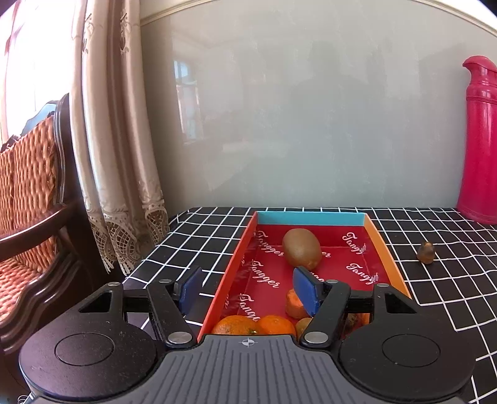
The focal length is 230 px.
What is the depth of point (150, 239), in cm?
58.3
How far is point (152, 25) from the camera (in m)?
0.434
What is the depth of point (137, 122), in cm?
47.0
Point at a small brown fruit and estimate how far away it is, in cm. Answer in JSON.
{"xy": [425, 255], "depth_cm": 26.4}
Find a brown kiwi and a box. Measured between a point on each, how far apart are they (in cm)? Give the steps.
Brown kiwi: at (301, 244), depth: about 28.4 cm
Box: at (256, 282), depth: about 28.4 cm
Difference in the image plane: about 7.4 cm
Depth difference = 28.4 - 28.4 = 0.0 cm
Distance = sqrt(difference in the image plane^2 + depth difference^2) = sqrt(7.4^2 + 0.0^2) = 7.4 cm
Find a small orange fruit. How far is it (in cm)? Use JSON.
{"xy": [232, 324], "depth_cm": 15.5}
